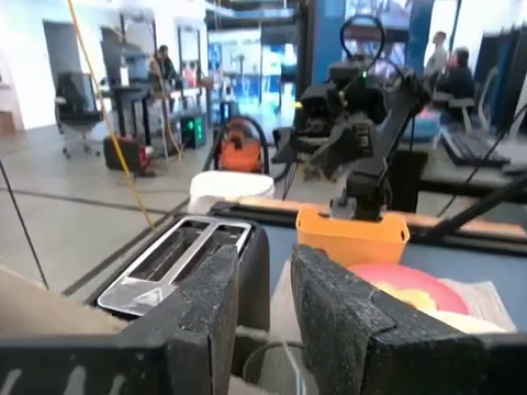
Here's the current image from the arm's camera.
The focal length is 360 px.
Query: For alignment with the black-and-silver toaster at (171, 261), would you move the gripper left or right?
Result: left
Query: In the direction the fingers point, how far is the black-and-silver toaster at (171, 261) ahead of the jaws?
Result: around 206 millimetres
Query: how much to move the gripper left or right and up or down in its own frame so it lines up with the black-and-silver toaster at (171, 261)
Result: left: 75 millimetres, down: 117 millimetres
